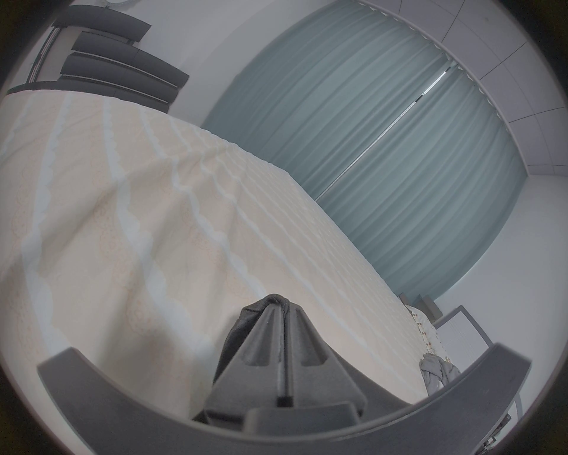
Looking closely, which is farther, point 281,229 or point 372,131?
point 372,131

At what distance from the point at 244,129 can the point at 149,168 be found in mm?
1723

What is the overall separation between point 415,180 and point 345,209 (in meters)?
0.681

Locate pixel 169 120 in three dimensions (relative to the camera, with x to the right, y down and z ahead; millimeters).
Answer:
(-257, -244, 253)

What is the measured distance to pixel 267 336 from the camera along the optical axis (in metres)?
0.059

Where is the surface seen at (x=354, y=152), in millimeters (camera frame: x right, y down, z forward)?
(617, -647, 1176)

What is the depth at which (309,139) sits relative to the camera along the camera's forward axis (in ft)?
4.228

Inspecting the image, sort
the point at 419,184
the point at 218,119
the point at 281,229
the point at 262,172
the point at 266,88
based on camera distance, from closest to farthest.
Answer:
the point at 281,229 → the point at 262,172 → the point at 419,184 → the point at 266,88 → the point at 218,119

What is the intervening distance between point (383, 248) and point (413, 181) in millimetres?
651

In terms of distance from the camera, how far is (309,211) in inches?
23.95

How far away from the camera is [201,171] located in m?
0.216

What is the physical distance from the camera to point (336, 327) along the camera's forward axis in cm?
18.2

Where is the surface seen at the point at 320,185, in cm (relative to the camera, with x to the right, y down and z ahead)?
(34.0, -37.6, 134.0)

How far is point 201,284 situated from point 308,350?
0.288 feet

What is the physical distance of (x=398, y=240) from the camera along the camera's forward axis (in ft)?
3.894

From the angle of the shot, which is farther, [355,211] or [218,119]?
[218,119]

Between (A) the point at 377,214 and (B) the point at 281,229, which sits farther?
(A) the point at 377,214

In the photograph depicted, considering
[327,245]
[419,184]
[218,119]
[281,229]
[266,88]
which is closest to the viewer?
[281,229]

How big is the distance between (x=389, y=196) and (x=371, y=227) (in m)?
0.309

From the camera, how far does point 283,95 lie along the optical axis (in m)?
1.253

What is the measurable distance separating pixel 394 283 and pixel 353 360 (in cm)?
157.5

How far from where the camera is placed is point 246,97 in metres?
1.374

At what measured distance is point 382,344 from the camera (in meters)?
0.238
